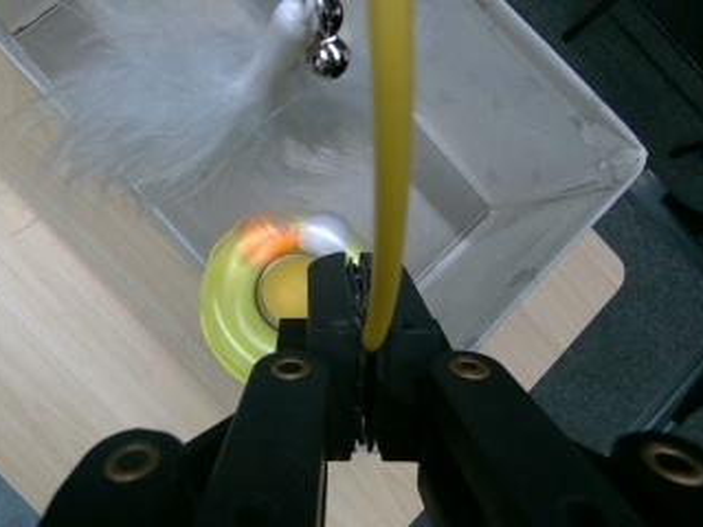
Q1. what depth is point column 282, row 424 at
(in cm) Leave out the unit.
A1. 6.2

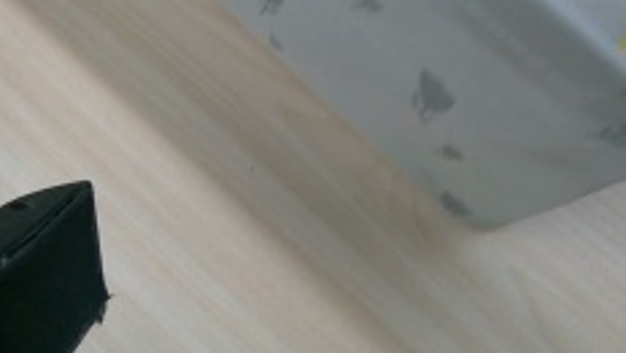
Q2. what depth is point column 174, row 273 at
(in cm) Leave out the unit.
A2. 32.5

